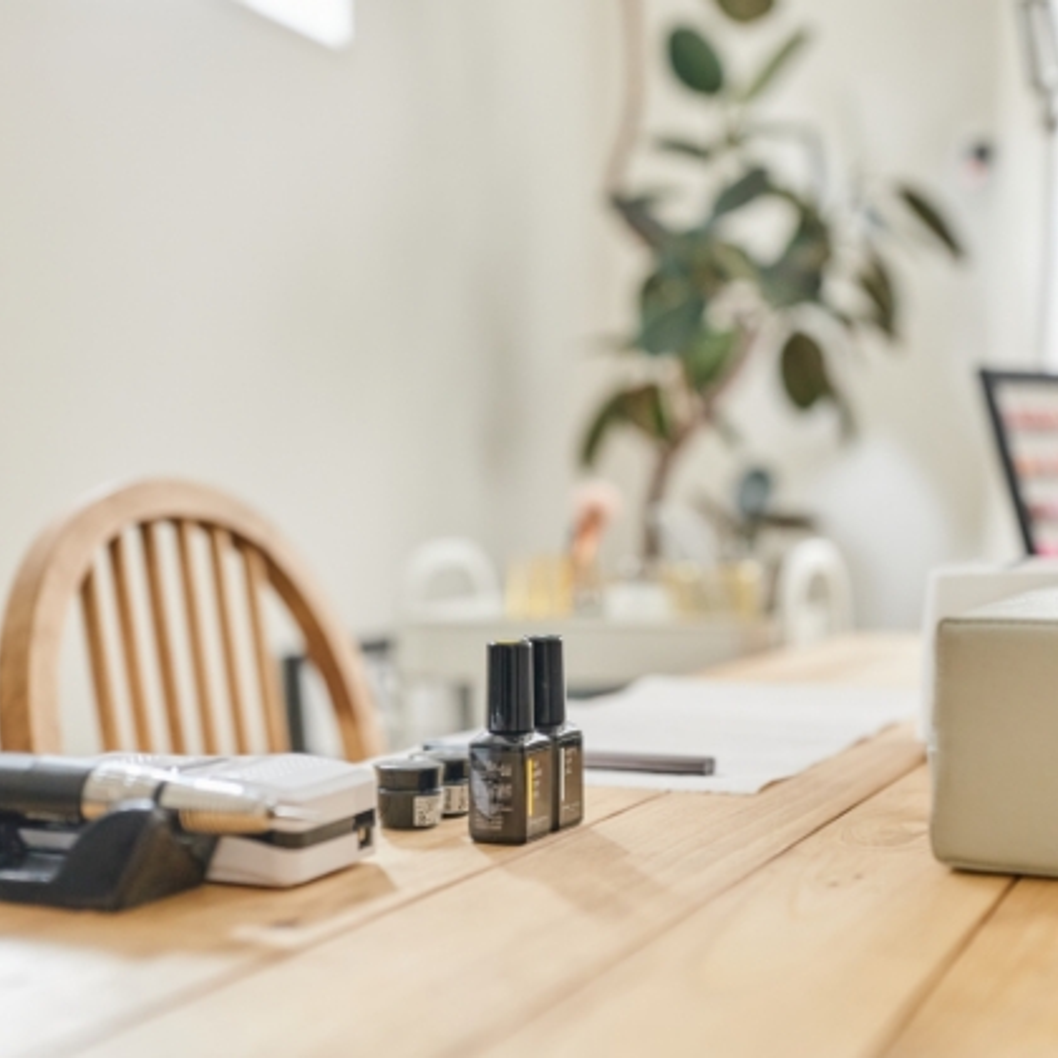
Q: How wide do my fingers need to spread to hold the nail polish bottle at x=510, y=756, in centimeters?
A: About 3.3 centimeters.
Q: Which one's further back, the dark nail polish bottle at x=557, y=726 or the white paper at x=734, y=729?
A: The white paper.
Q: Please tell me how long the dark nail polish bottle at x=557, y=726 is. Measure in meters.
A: About 0.079 meters.
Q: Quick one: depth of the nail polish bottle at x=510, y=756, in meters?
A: About 0.946 meters.
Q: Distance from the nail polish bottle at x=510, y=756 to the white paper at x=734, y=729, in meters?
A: About 0.305 meters.
